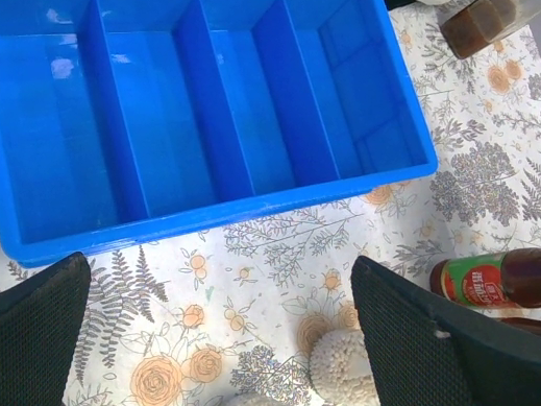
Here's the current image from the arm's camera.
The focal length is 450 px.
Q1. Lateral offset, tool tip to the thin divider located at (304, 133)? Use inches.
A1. Right by 2.8 inches

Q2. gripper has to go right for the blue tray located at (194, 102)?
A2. No

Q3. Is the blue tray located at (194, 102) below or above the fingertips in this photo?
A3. Above

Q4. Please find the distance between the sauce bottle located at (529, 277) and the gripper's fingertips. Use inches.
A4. About 13.5 inches

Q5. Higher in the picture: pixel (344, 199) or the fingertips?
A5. Pixel (344, 199)

